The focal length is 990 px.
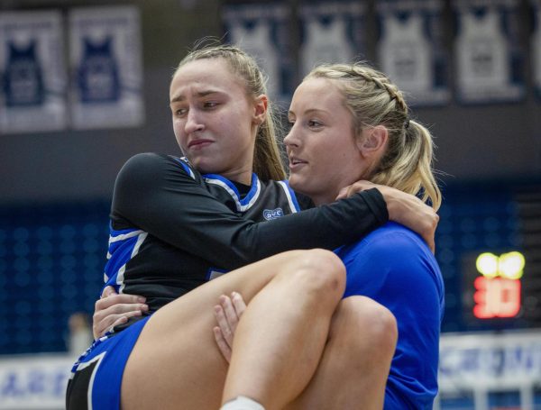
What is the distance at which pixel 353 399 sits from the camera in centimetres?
229

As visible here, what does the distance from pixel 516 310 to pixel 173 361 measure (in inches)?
278

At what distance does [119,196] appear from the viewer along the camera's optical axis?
289 centimetres

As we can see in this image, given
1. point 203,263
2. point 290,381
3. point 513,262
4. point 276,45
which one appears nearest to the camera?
point 290,381

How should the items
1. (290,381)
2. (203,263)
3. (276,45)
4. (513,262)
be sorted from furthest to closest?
1. (276,45)
2. (513,262)
3. (203,263)
4. (290,381)

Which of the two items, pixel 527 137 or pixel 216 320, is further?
pixel 527 137

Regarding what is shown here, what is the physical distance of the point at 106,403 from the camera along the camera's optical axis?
8.30 ft

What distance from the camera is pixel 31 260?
40.8 feet

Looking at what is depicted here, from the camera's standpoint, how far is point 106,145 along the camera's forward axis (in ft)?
39.5

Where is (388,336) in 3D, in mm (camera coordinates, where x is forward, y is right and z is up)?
(2279, 271, -304)

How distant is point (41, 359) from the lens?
9812mm

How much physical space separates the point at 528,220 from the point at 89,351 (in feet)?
33.3

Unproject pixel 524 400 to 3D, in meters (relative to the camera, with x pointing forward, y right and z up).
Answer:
(9.29, 2.39, -1.84)

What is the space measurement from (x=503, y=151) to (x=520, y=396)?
11.8ft

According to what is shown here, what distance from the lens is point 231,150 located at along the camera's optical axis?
3123mm

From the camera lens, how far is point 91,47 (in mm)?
11781

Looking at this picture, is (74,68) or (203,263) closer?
(203,263)

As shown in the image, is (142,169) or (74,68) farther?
(74,68)

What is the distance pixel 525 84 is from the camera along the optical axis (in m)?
11.7

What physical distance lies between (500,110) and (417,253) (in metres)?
9.58

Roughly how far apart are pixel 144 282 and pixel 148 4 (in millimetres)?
9600

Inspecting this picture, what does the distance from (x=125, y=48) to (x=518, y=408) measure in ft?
20.0

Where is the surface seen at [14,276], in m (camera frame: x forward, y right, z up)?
(12.43, -3.22, -0.90)
